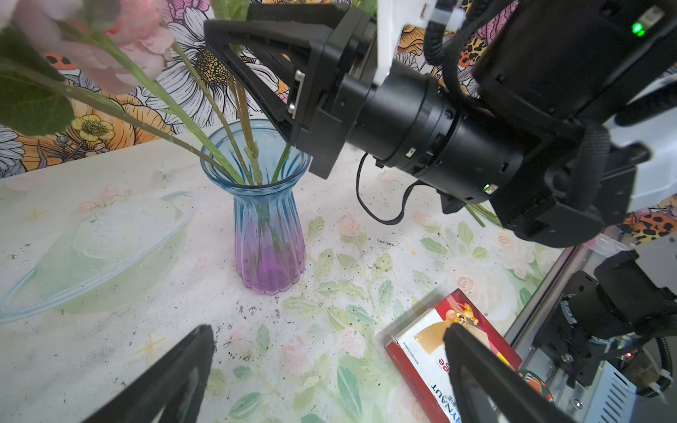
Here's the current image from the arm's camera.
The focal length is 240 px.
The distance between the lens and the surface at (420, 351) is thirty centimetres.
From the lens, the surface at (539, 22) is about eleven centimetres away.
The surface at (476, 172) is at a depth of fifteen centimetres.
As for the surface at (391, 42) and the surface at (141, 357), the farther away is the surface at (141, 357).
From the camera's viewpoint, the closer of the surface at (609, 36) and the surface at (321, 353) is the surface at (609, 36).
